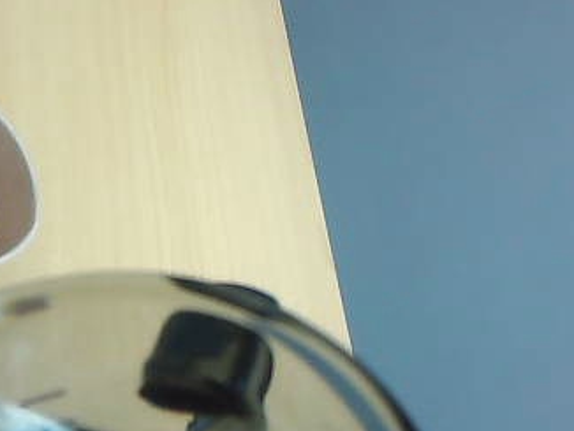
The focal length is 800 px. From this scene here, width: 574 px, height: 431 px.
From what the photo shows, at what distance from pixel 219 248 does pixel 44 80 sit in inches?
6.28

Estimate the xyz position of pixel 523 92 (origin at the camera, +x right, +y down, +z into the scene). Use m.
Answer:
(0.508, -0.265, 1.787)

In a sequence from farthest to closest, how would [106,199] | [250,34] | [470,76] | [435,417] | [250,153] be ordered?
1. [470,76]
2. [435,417]
3. [250,34]
4. [250,153]
5. [106,199]

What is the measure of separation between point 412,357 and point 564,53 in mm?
719

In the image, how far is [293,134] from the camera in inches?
27.77

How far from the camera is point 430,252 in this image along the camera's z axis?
1802 mm

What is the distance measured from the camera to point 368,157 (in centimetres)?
201.3

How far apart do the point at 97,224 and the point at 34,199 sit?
164mm

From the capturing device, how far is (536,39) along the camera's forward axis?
1.813 metres

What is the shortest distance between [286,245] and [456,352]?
115.0 cm

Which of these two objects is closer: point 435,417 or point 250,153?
point 250,153

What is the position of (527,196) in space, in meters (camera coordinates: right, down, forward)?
(0.492, -0.039, 1.697)

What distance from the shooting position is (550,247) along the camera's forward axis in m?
1.628

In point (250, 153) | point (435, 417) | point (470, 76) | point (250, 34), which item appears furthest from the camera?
point (470, 76)

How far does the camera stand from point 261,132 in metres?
0.658

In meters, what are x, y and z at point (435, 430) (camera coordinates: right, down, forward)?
(0.300, 0.436, 1.647)

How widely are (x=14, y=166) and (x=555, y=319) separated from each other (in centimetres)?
143.0

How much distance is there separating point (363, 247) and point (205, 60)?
4.383ft

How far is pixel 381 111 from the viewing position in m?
2.036

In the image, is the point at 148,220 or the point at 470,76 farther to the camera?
the point at 470,76

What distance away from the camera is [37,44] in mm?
476

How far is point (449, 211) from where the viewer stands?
5.912 ft

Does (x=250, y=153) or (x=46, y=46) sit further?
(x=250, y=153)
